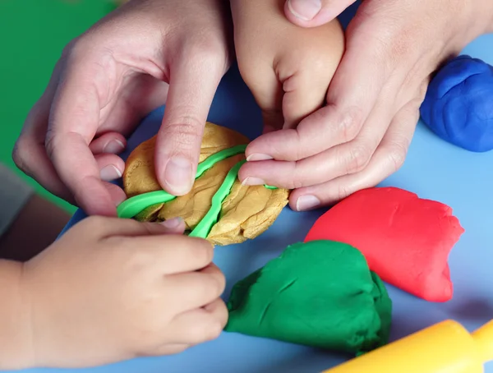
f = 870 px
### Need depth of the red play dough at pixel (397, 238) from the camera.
About 35.3 cm.

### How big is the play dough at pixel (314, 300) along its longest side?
That's around 6.2 cm.

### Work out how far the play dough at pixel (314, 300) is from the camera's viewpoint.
Roughly 33.4 cm.

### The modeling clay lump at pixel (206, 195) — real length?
Around 7.1 cm long.

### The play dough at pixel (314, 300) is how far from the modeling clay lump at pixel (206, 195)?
roughly 7.3 cm

